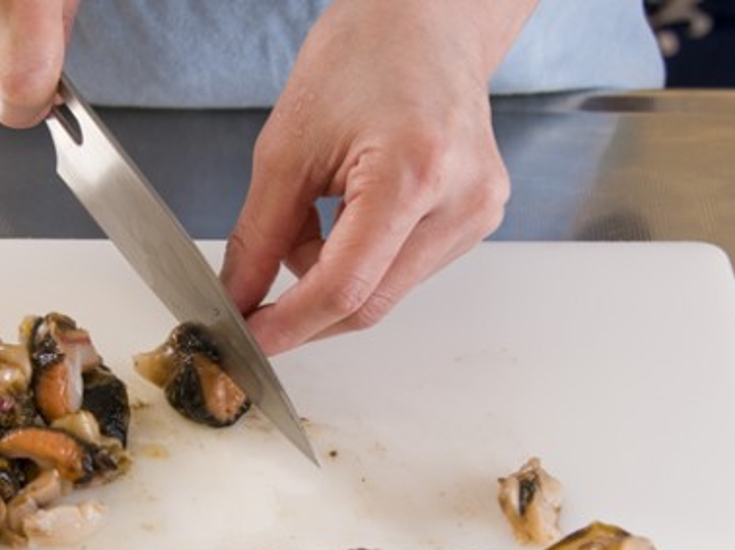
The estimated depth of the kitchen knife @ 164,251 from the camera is 73.8 centimetres.
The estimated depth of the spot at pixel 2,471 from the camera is 69.8 centimetres.
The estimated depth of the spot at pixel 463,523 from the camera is 70.0 centimetres.
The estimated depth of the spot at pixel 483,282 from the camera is 79.2 centimetres.
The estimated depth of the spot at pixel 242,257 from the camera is 73.9 centimetres.
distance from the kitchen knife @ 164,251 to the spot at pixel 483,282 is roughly 12.3 centimetres
